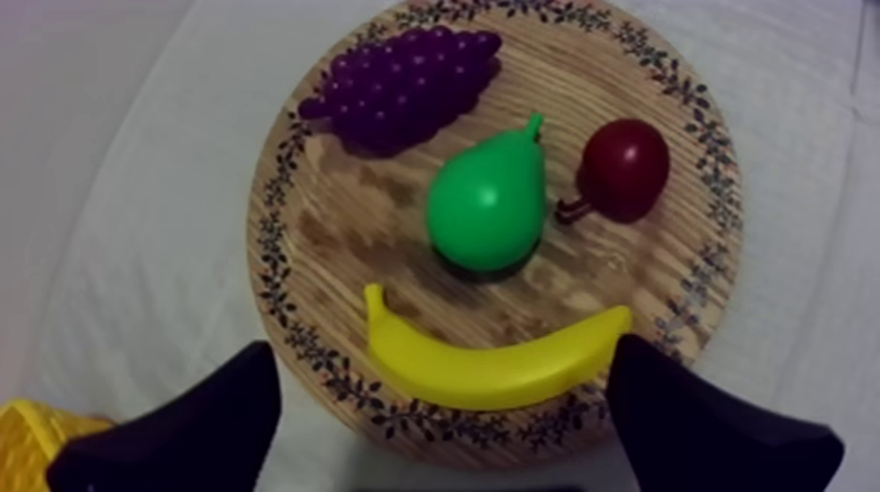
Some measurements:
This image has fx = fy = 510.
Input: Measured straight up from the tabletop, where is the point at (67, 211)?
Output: 0.8 inches
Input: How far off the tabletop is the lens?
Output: 11.9 inches
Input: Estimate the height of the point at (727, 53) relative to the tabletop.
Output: 0.0 inches
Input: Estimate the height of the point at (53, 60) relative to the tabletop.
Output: 4.4 inches
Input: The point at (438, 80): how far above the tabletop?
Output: 1.6 inches
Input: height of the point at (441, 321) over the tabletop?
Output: 0.0 inches
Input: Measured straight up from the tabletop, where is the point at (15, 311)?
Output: 1.5 inches
